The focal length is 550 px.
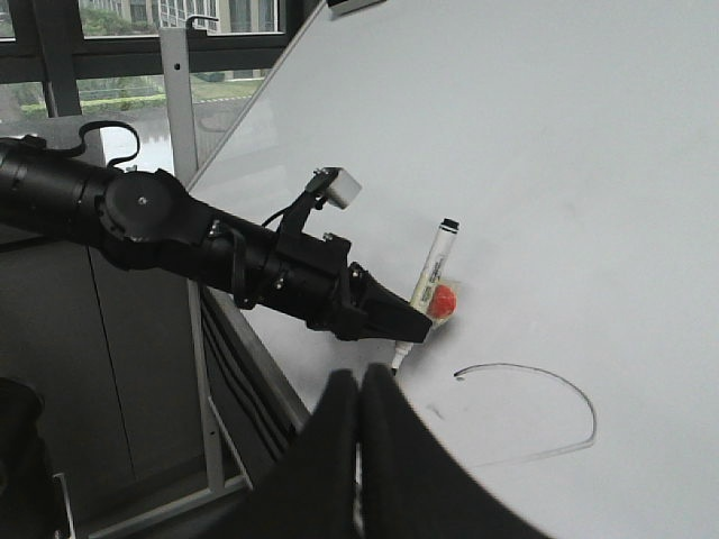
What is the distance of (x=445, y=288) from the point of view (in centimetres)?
44.5

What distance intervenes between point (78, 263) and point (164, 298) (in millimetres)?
171

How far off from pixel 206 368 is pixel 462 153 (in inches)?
27.52

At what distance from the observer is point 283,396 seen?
0.559 meters

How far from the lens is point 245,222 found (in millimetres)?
387

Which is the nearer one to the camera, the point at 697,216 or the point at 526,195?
the point at 697,216

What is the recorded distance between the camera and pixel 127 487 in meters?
1.228

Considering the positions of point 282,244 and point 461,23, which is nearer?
point 282,244

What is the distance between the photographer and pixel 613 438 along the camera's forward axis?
36.4cm

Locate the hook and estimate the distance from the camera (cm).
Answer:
(580, 392), 38.9 cm

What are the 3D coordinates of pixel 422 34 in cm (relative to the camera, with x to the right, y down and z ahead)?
(6.9, -26.3, 65.1)

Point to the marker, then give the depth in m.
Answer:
[433, 270], 0.438 m

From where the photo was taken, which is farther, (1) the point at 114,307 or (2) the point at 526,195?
(1) the point at 114,307

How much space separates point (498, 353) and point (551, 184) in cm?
15.0

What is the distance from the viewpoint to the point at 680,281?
37.6cm

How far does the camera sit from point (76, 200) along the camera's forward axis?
1.146ft

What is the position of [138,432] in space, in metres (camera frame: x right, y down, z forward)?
(-0.479, 0.373, 1.180)

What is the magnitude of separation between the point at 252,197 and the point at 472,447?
0.481m

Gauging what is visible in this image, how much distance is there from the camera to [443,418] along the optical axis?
0.448m
